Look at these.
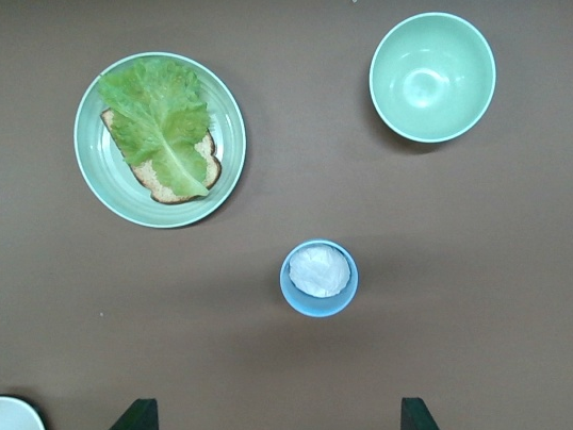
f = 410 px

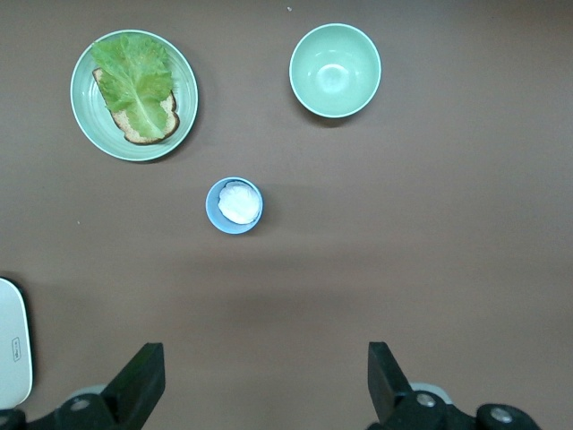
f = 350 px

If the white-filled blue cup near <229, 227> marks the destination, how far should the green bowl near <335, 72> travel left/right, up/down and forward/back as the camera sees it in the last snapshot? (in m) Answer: Left: 0.162 meters / down: 0.246 meters / back: 0.027 meters
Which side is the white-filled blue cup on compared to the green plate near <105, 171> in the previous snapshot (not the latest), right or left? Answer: Right
